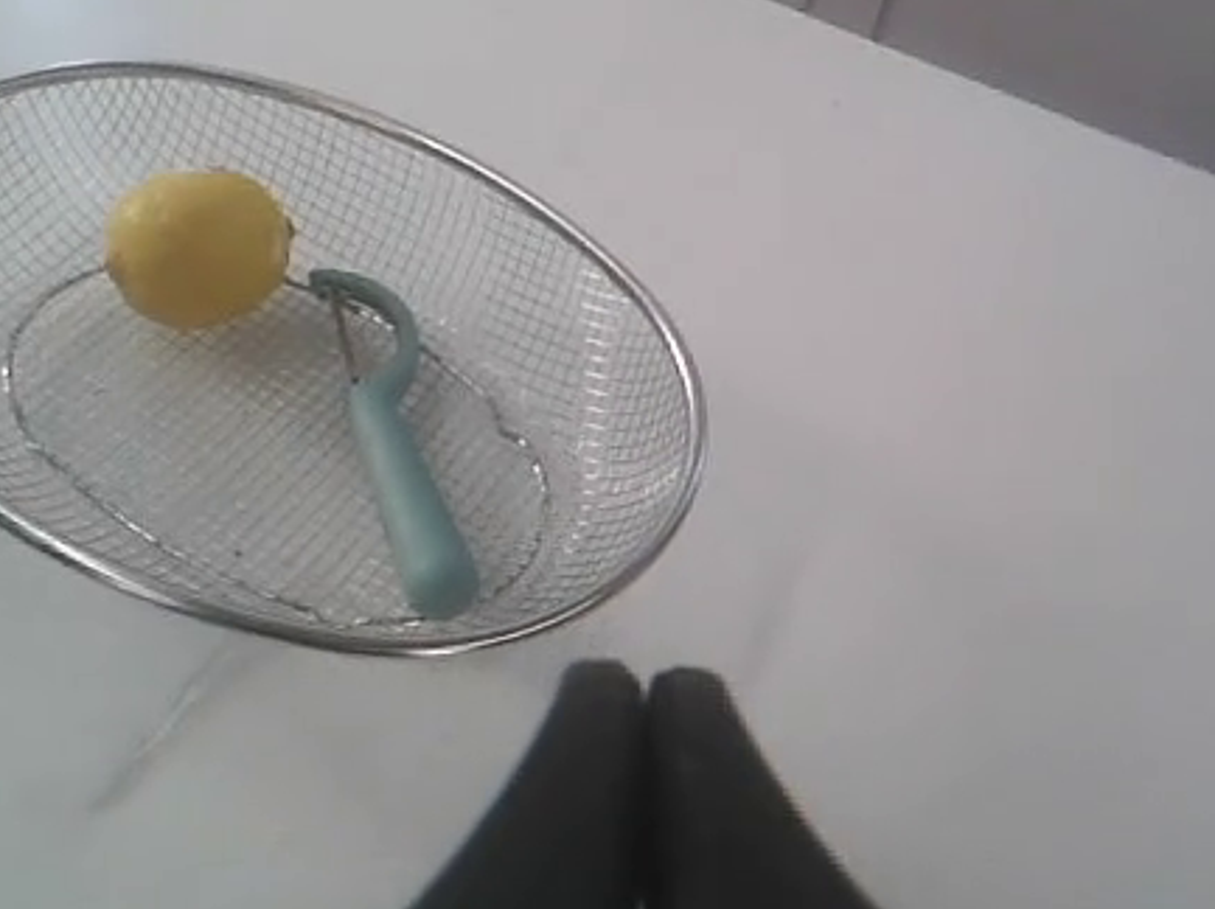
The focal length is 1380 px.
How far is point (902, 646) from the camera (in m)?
0.478
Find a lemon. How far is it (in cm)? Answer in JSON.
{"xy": [195, 239], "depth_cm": 48.6}
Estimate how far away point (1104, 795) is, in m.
0.450
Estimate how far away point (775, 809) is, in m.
0.091
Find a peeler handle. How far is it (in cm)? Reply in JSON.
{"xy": [439, 576], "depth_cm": 43.2}
